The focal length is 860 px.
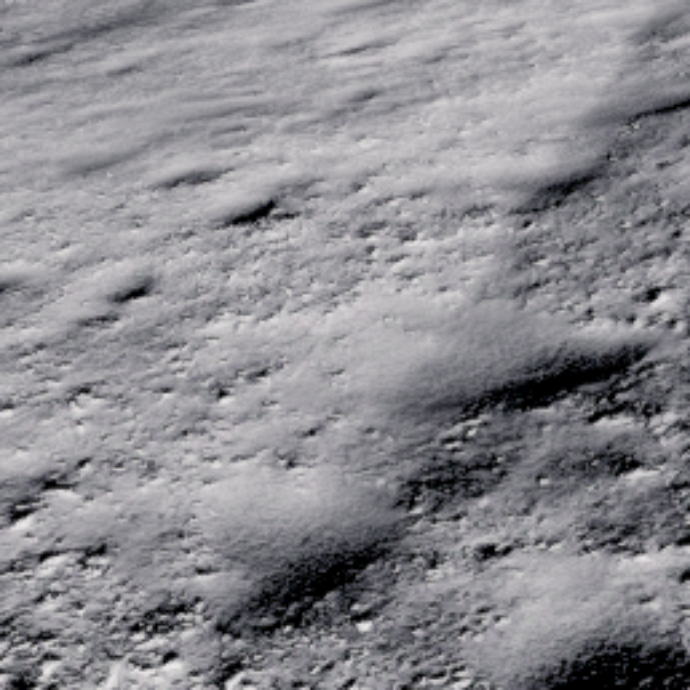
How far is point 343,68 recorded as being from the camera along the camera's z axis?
10.3 metres

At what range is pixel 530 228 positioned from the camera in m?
6.15

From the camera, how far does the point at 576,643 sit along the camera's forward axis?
2.95m

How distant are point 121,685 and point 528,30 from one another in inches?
361

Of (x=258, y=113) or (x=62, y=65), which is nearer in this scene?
(x=258, y=113)

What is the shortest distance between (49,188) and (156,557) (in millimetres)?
5136

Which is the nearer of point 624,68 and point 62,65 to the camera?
point 624,68

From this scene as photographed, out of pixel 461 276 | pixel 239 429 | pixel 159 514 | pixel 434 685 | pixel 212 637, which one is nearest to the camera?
pixel 434 685

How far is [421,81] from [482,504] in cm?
651

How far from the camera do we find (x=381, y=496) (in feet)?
12.5

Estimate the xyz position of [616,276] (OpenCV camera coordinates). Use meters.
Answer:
(1.51, -0.33, 5.33)

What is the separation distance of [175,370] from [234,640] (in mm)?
2167

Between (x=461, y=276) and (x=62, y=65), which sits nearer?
(x=461, y=276)

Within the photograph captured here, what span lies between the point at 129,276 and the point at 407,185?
7.49 ft

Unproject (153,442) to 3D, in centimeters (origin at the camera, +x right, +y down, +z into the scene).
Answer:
(-98, 50, 427)

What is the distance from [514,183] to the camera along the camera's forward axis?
6863 mm

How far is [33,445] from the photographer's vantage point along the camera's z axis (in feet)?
14.1

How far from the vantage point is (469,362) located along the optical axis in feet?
15.6

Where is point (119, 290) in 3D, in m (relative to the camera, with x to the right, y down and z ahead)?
(-1.56, -0.35, 5.88)

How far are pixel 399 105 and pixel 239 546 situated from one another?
19.8ft

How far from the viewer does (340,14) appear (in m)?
12.3

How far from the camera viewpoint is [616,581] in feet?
10.5

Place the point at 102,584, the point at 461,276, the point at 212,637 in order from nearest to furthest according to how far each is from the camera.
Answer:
the point at 212,637, the point at 102,584, the point at 461,276
